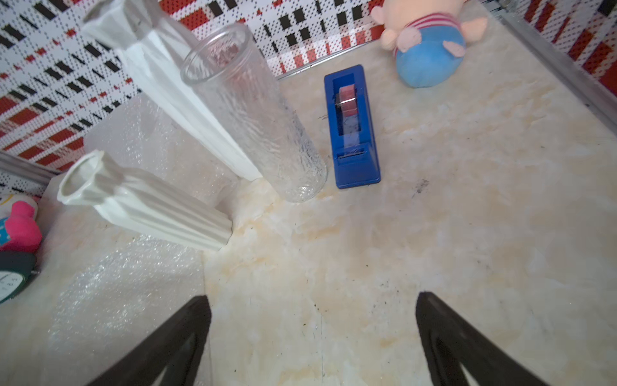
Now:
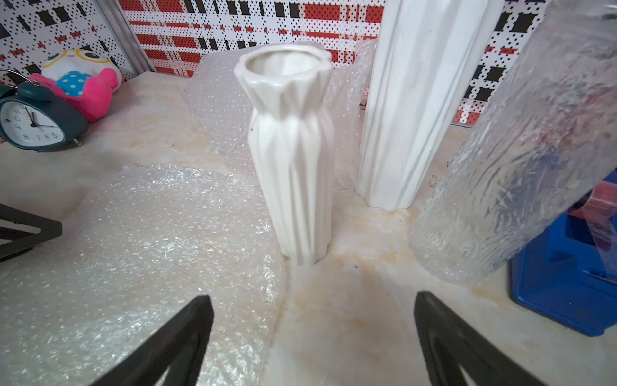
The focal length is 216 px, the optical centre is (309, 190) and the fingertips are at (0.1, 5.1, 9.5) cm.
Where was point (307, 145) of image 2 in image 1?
[130, 202]
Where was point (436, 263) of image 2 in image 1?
[294, 194]
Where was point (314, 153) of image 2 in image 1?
[140, 202]
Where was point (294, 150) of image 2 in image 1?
[124, 210]
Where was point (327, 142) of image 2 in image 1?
[144, 191]
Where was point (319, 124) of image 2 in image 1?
[128, 188]
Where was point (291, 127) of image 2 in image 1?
[112, 202]
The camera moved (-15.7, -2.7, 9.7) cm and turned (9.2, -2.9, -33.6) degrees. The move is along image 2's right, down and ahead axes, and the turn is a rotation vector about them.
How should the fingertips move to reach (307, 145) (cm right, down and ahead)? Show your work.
In image 1: (130, 202)
Lens distortion: small
With the camera's turn undone = (130, 202) rotated by (-9.2, 2.9, 33.6) degrees = (162, 140)
Shift in x = 162 - 307 = -145 px
Pixels from centre = 162 - 309 = -147 px
Depth = (focal length × move right - pixels from centre × move ahead) / shift = (216 × (-15.7) - (-147) × 9.7) / (-145) = (-3391.2 - (-1425.9)) / (-145) = -1965.3 / (-145) = 13.6 cm
Right of the camera ≈ -0.1 cm
Down from the camera ≈ -2.6 cm
From the fingertips = (right, down, depth) - fingertips = (-0.1, -2.6, 13.6) - (0.1, 5.1, 9.5) = (-0.2, -7.7, 4.1) cm
Is that point where the fingertips would close? no
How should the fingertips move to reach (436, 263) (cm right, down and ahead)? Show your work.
In image 1: (294, 194)
Lens distortion: small
With the camera's turn undone = (294, 194) rotated by (-9.2, 2.9, 33.6) degrees = (295, 221)
Shift in x = 295 - 436 = -141 px
Pixels from centre = 295 - 309 = -14 px
Depth = (focal length × move right - pixels from centre × move ahead) / shift = (216 × (-15.7) - (-14) × 9.7) / (-141) = (-3391.2 - (-135.8)) / (-141) = -3255.4 / (-141) = 23.1 cm
Right of the camera ≈ 13.6 cm
Down from the camera ≈ 7.3 cm
From the fingertips = (right, down, depth) - fingertips = (13.6, 7.3, 23.1) - (0.1, 5.1, 9.5) = (13.5, 2.2, 13.6) cm
Is that point where the fingertips would close? no
